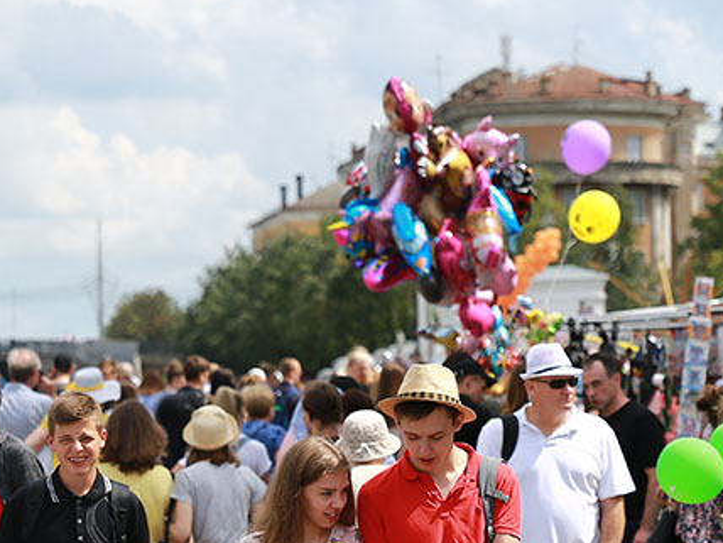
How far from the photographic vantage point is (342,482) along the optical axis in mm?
6173

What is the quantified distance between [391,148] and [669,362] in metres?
6.49

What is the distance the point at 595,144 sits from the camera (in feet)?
56.1

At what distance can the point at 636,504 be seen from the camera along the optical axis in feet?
39.0

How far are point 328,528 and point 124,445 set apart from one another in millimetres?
3925

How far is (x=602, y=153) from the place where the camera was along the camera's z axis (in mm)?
17290

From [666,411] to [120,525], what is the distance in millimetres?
12491

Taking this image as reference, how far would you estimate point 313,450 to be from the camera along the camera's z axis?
20.2 ft

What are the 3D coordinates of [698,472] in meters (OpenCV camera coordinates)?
(1.54, 0.92, 9.42)

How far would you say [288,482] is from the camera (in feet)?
20.2

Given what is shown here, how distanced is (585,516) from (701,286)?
728 cm

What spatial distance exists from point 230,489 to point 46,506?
4212 mm

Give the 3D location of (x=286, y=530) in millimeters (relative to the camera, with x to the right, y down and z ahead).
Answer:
(-224, 768, 6150)

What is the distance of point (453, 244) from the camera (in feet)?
48.7

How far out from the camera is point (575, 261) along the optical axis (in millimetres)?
65614

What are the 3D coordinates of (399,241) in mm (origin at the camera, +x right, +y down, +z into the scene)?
(271, -212, 14770)

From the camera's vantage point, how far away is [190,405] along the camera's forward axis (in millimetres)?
15635

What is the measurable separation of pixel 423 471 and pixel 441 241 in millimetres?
8717
